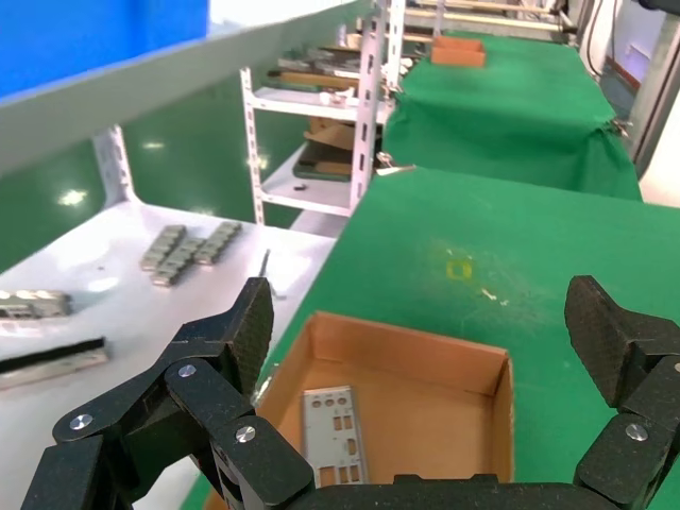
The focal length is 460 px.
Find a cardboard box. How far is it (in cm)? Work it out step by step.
Position in the image: (455, 52)
Edges: (433, 50), (485, 53)
Apparent span = sqrt((485 - 433)**2 + (53 - 50)**2) = 52 px
True span ~ 17.4 cm
Distance from the camera = focal length * true span / apparent span = 460 * 17.4 / 52 = 153.9 cm
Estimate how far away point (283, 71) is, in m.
1.532
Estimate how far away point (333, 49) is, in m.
1.737
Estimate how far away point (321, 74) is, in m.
1.528
